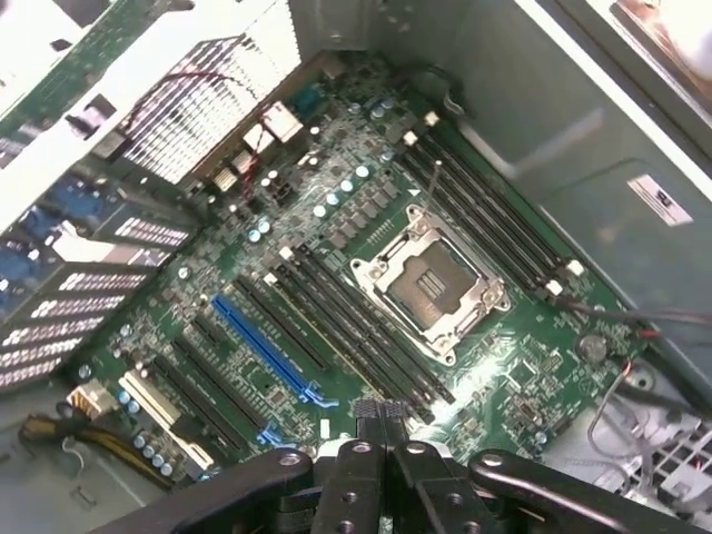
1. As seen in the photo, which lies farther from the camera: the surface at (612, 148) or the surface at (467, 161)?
surface at (467, 161)
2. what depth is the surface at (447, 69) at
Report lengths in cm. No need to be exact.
27
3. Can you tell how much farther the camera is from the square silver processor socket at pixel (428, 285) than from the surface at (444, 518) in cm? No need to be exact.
24
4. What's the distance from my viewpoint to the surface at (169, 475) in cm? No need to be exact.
31
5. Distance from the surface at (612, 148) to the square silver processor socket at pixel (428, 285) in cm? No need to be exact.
14
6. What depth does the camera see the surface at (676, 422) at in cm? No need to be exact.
33
